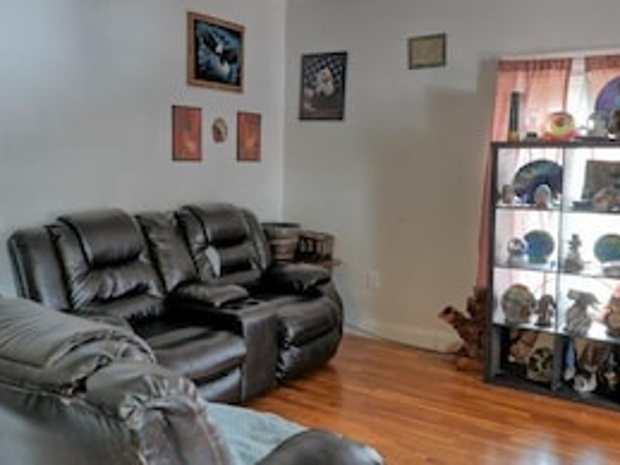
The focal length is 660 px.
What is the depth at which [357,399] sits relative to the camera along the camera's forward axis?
12.4 ft

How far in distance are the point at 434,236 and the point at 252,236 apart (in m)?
1.28

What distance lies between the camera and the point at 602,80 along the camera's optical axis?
399 cm

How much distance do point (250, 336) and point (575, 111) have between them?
2.32m

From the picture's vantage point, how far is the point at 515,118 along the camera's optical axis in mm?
4027

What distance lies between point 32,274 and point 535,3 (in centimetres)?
338

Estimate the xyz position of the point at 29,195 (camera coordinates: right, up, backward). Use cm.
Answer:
(-153, 20, -343)

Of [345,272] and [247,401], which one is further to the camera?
[345,272]

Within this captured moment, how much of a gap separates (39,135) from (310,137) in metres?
2.31

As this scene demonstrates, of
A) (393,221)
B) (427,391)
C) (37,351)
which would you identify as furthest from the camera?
(393,221)

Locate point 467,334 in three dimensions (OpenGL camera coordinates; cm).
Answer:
(99, -66, -436)

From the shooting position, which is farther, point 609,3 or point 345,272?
point 345,272

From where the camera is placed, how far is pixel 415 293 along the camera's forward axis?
4.85m

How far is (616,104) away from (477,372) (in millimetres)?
1792

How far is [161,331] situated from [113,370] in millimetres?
2201

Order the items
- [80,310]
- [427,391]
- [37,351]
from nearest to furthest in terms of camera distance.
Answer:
[37,351] < [80,310] < [427,391]

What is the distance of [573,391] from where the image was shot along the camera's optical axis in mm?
3958

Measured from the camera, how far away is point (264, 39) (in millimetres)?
5078

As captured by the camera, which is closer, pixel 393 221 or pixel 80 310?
pixel 80 310

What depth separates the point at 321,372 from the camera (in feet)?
13.8

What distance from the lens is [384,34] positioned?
4818 millimetres

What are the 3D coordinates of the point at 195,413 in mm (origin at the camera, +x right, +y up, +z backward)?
(-231, -355, -1274)

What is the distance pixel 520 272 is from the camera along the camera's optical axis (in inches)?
163
